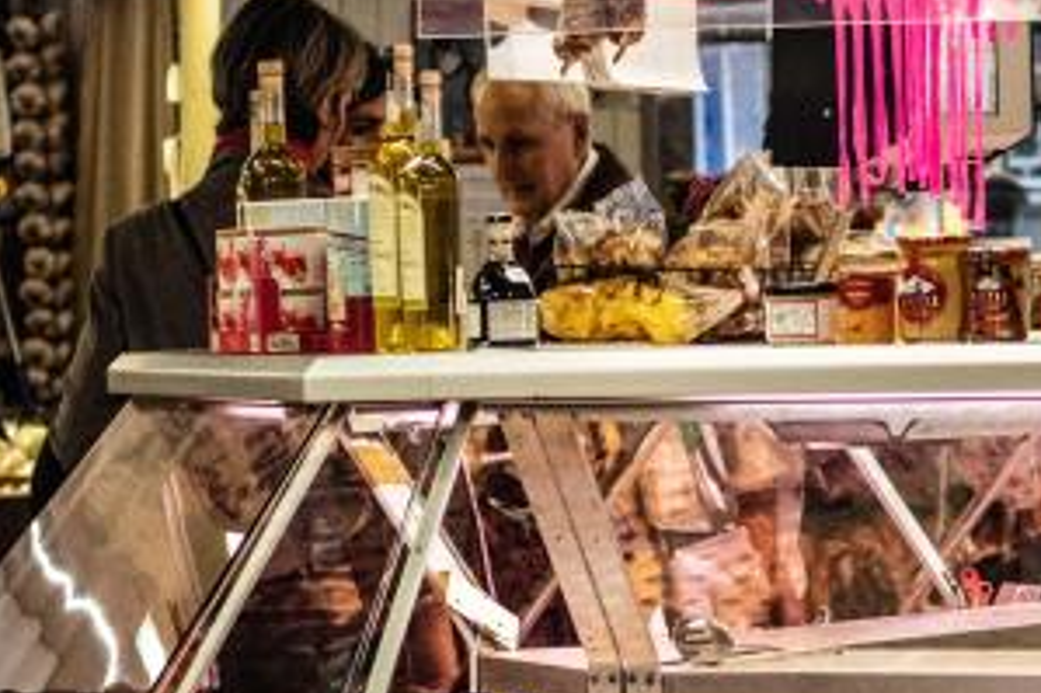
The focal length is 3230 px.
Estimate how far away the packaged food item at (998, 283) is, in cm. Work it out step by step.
Opposite edges: (997, 239), (997, 341)
Physical size: about 14.9 cm
Apparent size = 341 - 239 = 102 px
Depth = focal length * physical size / apparent size = 3230 * 14.9 / 102 = 471.8 cm
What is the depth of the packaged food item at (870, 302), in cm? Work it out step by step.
Opposite edges: (865, 251), (865, 344)
Physical size: about 13.9 cm
Apparent size = 344 - 251 = 93 px
Depth = focal length * physical size / apparent size = 3230 * 13.9 / 93 = 482.8 cm
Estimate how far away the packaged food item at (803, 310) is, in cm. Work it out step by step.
Opposite edges: (762, 314), (833, 314)
Physical size: about 10.7 cm
Apparent size = 833 - 762 = 71 px
Depth = focal length * physical size / apparent size = 3230 * 10.7 / 71 = 486.8 cm
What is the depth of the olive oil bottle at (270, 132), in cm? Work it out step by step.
Opposite edges: (271, 60), (271, 200)
Physical size: about 22.6 cm
Apparent size = 200 - 60 = 140 px
Depth = focal length * physical size / apparent size = 3230 * 22.6 / 140 = 521.4 cm
